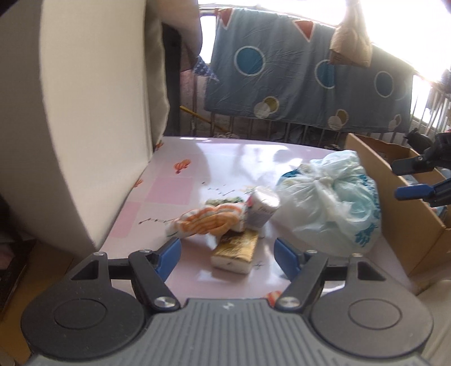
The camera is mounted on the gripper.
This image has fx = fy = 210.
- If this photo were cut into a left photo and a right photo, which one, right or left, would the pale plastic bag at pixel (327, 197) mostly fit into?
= right
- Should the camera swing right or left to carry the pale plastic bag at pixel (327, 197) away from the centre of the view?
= left
